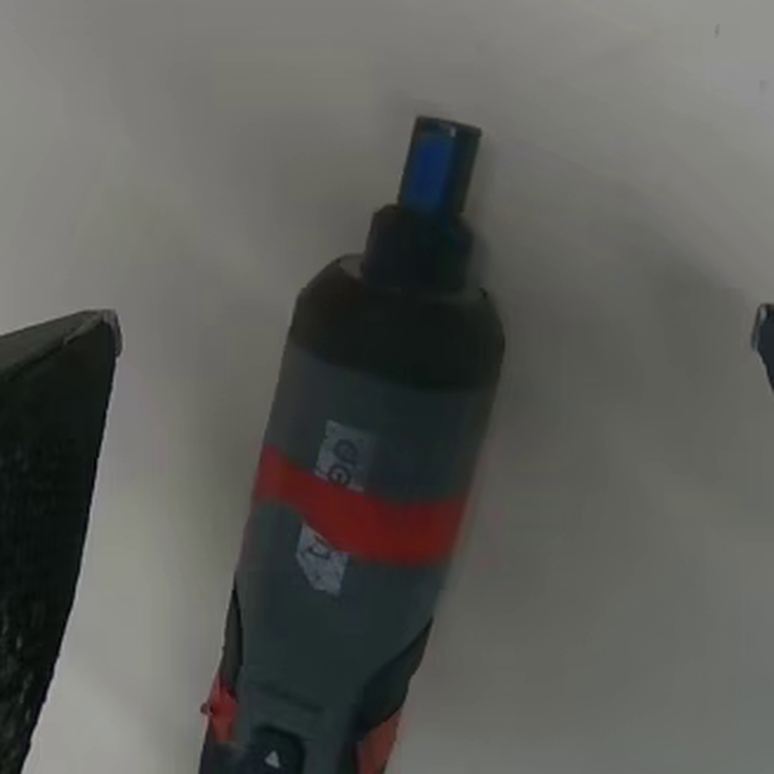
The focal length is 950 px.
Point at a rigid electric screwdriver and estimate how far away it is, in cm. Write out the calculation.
Pixel: (397, 338)
Endpoints: (259, 454), (464, 502)
Size in pixels = sqrt((464 - 259)^2 + (502 - 454)^2) = 211 px
Actual size: about 3.2 cm
Depth = focal length * actual size / size in pixels = 950 * 3.2 / 211 = 14.4 cm
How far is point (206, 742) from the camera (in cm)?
15.9
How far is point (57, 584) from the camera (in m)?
0.083
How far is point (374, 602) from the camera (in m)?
0.140
